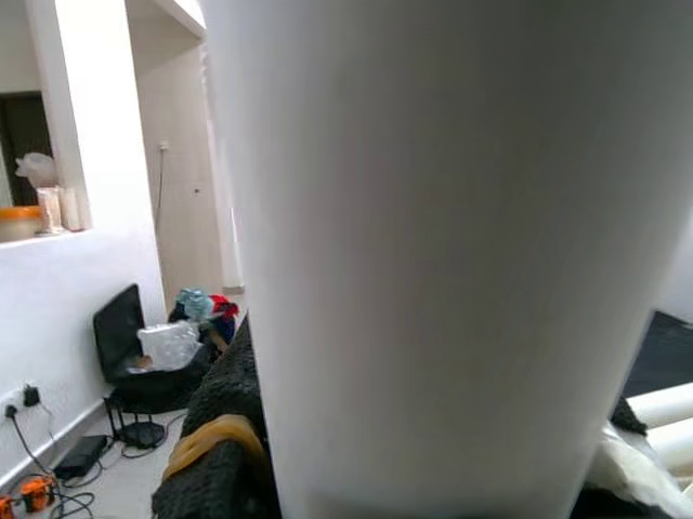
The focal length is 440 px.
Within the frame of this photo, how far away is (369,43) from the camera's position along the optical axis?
4.4 centimetres

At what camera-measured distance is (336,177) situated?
0.048 meters

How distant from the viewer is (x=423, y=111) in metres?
0.045

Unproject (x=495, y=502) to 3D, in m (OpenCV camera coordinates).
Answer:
(0.021, 0.035, 0.060)

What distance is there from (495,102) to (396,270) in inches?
0.80

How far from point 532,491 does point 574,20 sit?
58 mm

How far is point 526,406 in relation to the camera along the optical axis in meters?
0.054

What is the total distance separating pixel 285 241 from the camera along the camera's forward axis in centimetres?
5.3

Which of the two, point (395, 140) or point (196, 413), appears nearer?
point (395, 140)

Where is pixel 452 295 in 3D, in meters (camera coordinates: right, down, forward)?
(0.012, 0.005, 0.049)

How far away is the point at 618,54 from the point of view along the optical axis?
0.141ft

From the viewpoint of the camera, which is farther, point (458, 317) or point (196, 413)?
point (196, 413)

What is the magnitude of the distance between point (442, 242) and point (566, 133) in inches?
0.66

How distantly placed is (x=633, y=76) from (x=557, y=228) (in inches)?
0.65

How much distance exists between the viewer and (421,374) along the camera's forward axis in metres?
0.053

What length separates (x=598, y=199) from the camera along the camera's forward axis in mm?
47

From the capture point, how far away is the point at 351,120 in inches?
1.80

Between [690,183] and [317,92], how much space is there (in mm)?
63

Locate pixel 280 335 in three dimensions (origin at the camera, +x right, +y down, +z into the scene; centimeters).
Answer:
(-0.9, 1.1, 5.8)

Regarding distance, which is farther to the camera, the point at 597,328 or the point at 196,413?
the point at 196,413

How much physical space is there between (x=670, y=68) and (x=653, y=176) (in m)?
0.011
